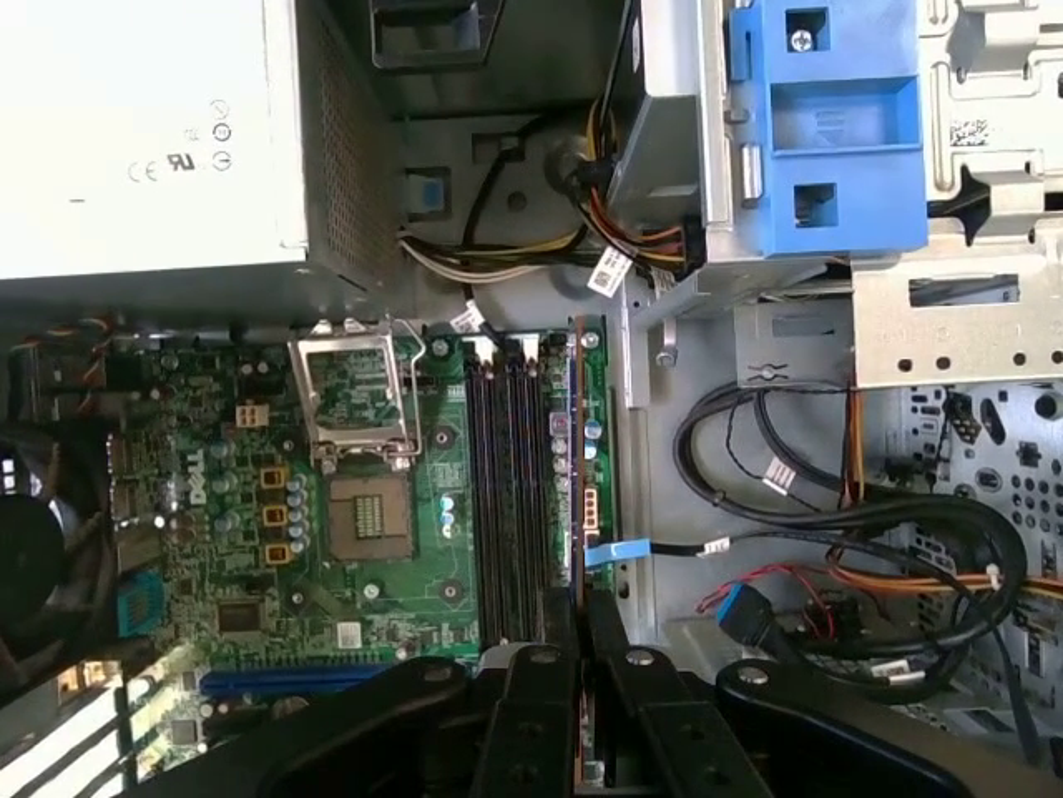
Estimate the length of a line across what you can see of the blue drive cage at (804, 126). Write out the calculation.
True span ≈ 4.6 cm
Edges: (735, 129), (919, 122)
Span in pixels = √((919 - 735)² + (129 - 122)²) = 184 px
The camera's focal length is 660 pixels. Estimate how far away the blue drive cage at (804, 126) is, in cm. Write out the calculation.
Depth = focal length × true span / span in pixels = 660 × 4.6 / 184 = 16.5 cm
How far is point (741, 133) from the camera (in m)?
0.167
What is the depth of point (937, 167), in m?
0.171
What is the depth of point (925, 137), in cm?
16.9
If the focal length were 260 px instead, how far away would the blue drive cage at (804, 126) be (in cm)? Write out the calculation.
Depth = focal length × true span / span in pixels = 260 × 4.6 / 184 = 6.5 cm
